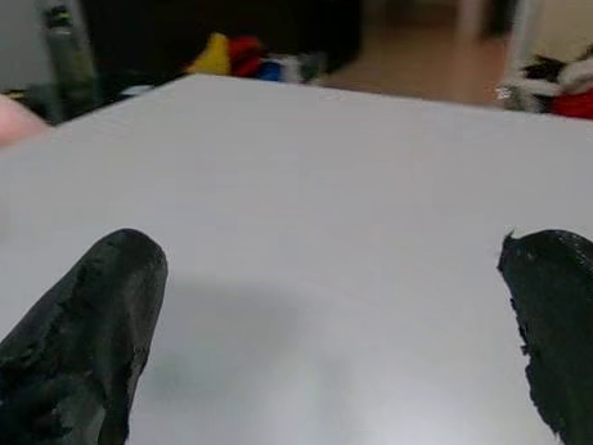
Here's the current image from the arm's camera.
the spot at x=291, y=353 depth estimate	28.1 cm
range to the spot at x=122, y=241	9.1 cm
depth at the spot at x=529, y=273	9.0 cm
